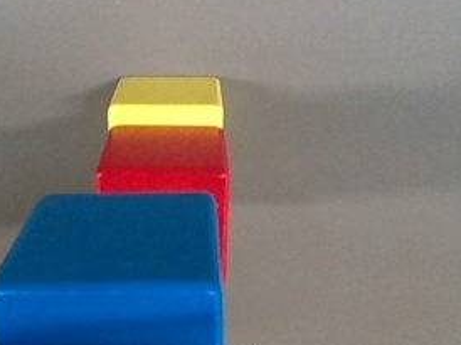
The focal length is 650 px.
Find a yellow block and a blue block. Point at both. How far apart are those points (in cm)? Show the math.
Yellow block: pixel (143, 100), depth ≈ 28.9 cm
Blue block: pixel (106, 302), depth ≈ 13.5 cm
Difference across the image ≈ 5.2 cm
Depth difference = 28.9 - 13.5 = 15.4 cm
Total distance = √(difference across the image² + depth difference²) = √(5.2² + 15.4²) = 16.3 cm
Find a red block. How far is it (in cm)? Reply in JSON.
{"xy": [143, 159], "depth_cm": 25.3}
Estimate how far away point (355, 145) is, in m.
0.331
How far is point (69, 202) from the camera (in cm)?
17.4
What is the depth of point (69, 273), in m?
0.140
